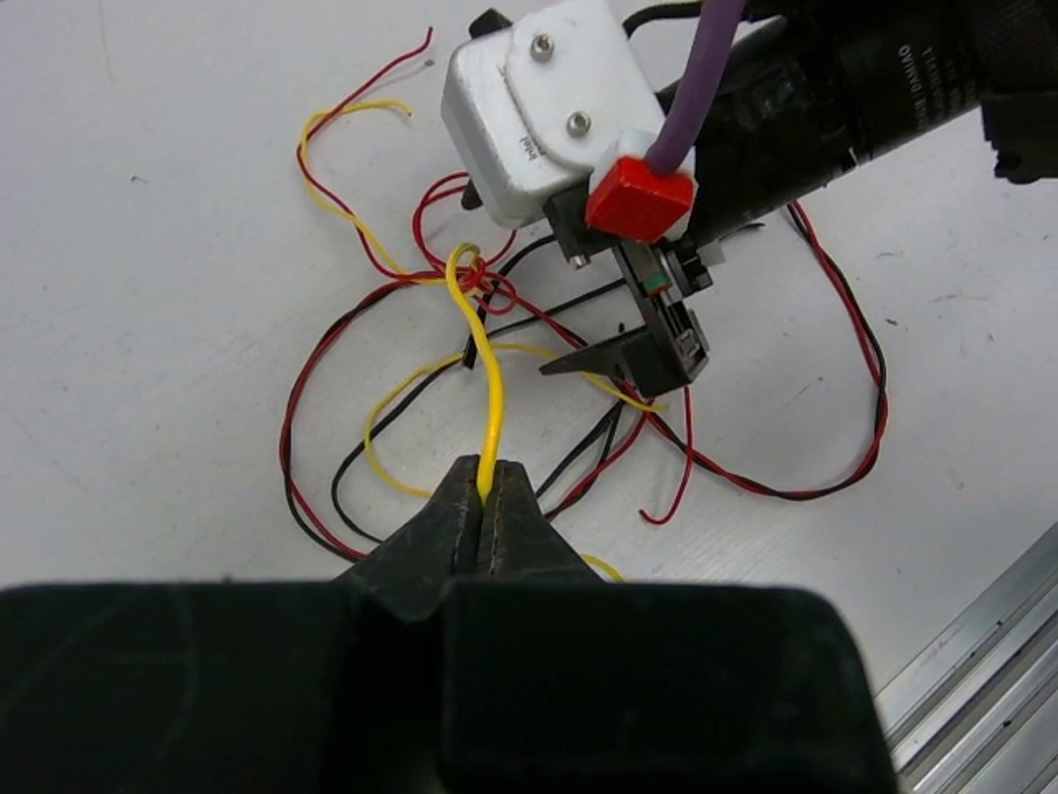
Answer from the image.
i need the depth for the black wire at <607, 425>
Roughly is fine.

39 centimeters from the camera.

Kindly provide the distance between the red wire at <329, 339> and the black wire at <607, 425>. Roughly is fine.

Approximately 18 centimeters.

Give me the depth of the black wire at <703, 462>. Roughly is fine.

I'd estimate 38 centimeters.

